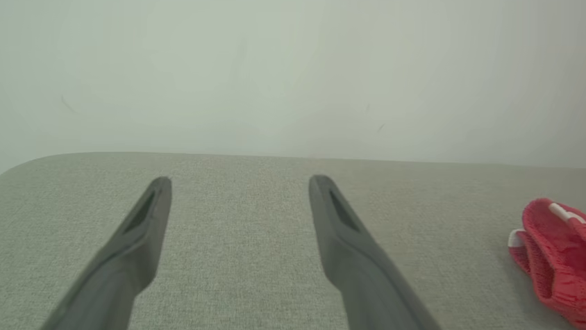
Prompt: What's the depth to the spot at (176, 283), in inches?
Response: 9.8

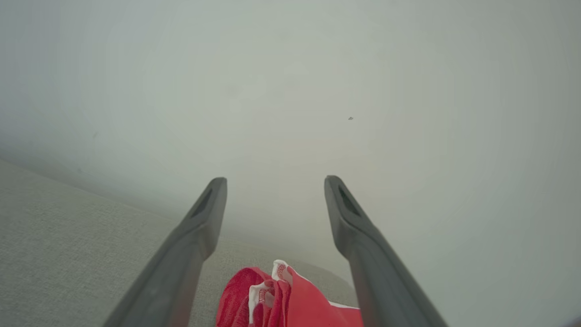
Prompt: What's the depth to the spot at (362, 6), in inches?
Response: 13.1

